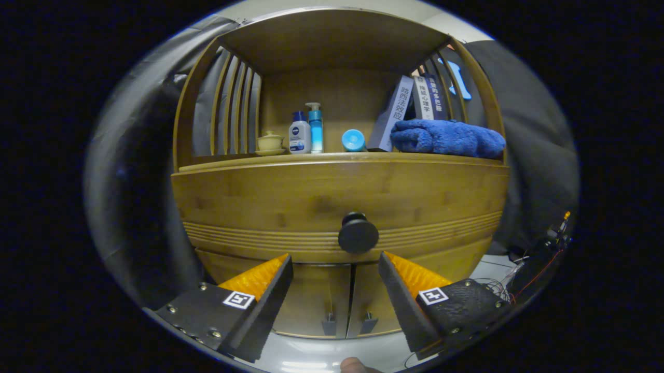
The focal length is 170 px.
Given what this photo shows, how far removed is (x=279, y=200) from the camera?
17.9cm

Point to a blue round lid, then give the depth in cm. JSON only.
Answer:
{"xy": [354, 140], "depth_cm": 22.1}

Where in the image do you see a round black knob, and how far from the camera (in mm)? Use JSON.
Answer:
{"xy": [358, 233], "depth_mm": 150}

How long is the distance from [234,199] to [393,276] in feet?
0.616

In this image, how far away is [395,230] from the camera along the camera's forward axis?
0.190 metres

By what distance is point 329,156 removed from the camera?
17.5 cm

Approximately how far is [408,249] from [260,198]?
192 millimetres

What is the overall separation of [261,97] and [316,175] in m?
0.507

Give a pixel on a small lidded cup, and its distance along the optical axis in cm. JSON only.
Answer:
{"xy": [270, 142], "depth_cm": 41.4}

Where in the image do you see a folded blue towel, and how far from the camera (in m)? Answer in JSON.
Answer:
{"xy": [447, 138], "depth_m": 0.175}

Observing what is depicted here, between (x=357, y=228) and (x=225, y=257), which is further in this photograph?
(x=225, y=257)

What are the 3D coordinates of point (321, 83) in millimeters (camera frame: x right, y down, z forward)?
(-49, -425, 457)

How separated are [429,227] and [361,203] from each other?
10.0 centimetres

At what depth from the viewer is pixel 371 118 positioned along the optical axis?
493mm

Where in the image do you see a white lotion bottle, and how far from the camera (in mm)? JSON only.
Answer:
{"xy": [299, 133], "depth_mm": 412}

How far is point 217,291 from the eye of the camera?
6.1cm

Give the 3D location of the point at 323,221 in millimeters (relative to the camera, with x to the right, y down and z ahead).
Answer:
(-13, 36, 186)

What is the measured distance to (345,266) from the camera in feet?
0.629

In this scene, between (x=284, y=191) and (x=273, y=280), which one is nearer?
(x=273, y=280)

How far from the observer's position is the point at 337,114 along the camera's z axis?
48.9cm

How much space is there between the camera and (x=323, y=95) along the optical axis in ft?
1.541

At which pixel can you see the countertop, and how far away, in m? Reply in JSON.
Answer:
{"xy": [332, 157], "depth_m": 0.175}

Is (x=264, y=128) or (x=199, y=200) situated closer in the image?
(x=199, y=200)
